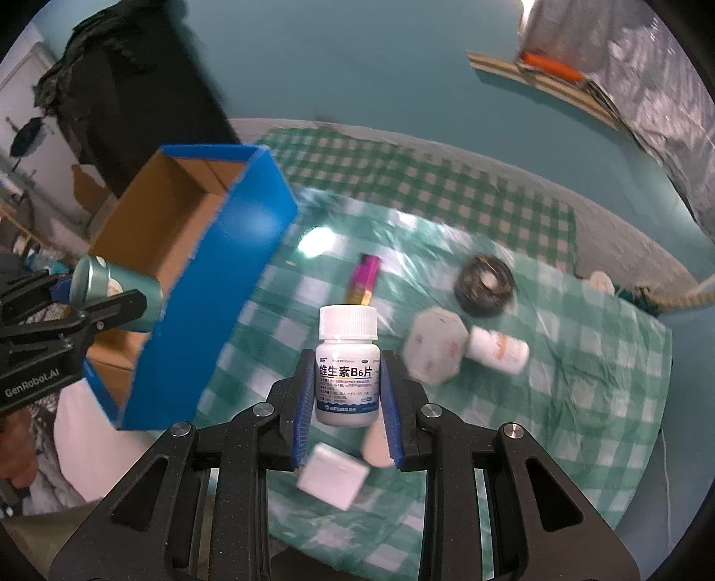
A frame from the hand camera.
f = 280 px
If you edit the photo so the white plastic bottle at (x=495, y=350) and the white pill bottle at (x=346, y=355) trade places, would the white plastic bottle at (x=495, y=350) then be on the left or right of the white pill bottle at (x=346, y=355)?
left
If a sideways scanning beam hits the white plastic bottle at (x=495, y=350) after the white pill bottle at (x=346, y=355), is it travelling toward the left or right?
right
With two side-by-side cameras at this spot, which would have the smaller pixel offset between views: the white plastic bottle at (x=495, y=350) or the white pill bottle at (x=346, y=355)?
the white plastic bottle
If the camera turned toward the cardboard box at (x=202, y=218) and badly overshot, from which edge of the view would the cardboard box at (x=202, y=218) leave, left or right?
right
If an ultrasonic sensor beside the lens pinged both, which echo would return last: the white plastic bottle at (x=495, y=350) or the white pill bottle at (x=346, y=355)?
the white plastic bottle
